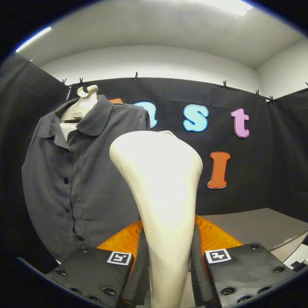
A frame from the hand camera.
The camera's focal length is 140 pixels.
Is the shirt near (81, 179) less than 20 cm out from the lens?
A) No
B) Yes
A
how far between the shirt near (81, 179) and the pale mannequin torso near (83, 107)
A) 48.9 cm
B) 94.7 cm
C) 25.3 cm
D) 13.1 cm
C
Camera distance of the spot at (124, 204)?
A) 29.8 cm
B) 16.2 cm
A
